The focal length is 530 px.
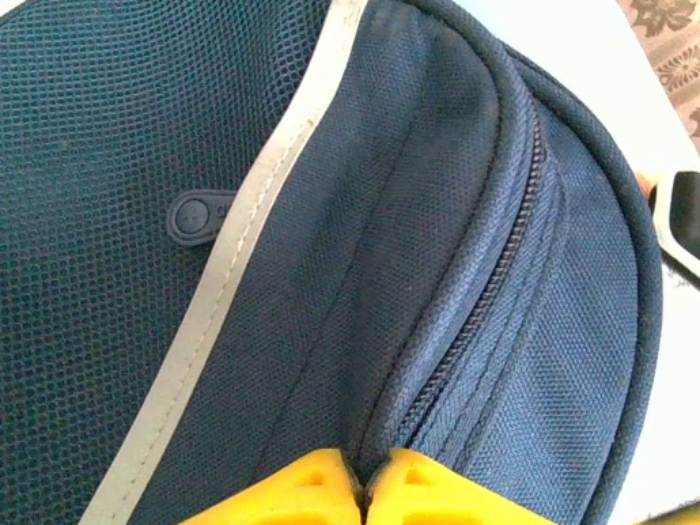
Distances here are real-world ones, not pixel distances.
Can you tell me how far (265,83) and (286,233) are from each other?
40 mm

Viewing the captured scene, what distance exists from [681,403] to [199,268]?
418 millimetres

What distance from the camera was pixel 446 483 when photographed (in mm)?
76

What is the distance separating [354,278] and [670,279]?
1.421ft

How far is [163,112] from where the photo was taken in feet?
0.45

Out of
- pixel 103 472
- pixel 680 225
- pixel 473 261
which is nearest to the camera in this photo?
pixel 473 261

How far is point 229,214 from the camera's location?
5.01 inches

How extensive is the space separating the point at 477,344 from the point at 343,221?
4.2cm

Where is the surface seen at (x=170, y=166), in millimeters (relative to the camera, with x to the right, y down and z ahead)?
(-45, -24, 133)

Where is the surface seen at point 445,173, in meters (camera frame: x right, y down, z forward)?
(0.018, -0.017, 0.103)

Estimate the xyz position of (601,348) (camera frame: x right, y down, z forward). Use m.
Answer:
(0.057, 0.020, 0.119)

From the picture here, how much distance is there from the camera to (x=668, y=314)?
0.43 m

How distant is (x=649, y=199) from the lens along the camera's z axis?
0.45 m

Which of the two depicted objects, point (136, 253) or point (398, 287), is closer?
point (398, 287)

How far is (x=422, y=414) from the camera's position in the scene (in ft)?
0.29

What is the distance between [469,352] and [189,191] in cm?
7.8

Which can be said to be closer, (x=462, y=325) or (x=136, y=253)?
(x=462, y=325)

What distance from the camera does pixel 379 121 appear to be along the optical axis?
121mm

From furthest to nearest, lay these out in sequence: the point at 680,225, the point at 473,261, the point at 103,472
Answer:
the point at 680,225 → the point at 103,472 → the point at 473,261

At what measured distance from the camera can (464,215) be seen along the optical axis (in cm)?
9.7

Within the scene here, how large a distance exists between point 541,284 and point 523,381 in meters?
0.02

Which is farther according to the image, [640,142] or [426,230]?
[640,142]

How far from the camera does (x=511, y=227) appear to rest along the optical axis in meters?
0.10
